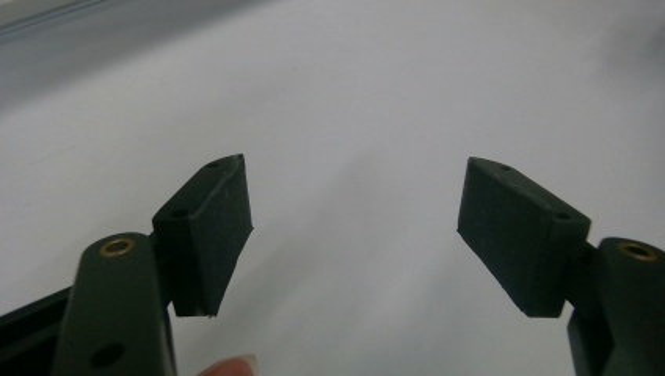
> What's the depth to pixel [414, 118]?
~7.4 inches
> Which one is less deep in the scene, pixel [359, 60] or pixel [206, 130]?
Pixel [206, 130]
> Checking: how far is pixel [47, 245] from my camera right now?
~5.0 inches
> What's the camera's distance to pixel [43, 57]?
~6.5 inches
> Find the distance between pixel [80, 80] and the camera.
~6.5 inches
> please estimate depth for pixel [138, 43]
~7.1 inches
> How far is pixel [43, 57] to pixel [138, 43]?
~1.7 inches
